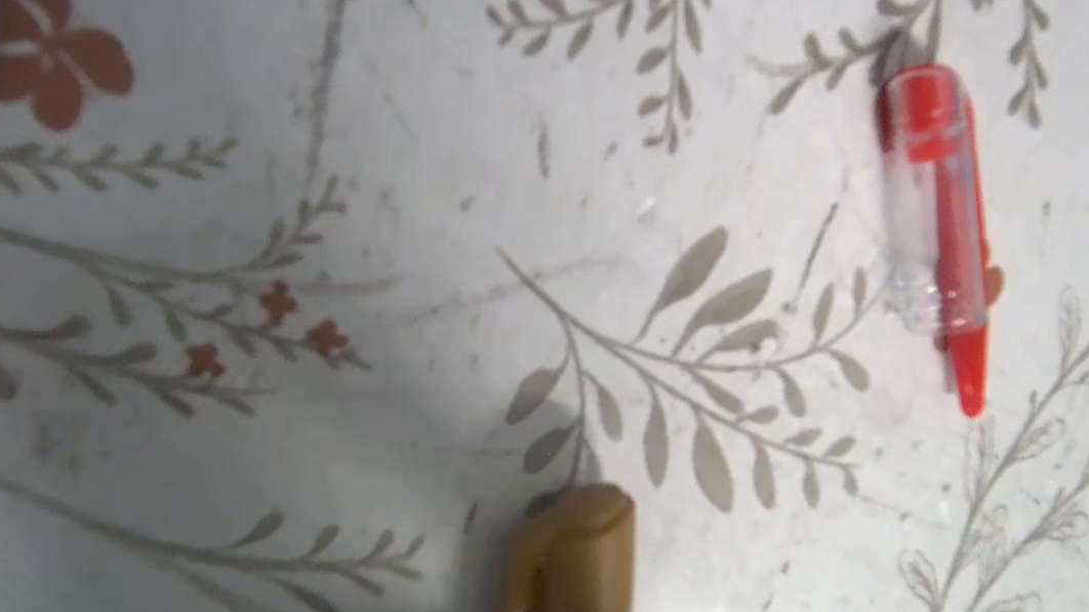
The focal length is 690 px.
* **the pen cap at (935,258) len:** 38 millimeters
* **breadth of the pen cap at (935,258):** 13 millimeters
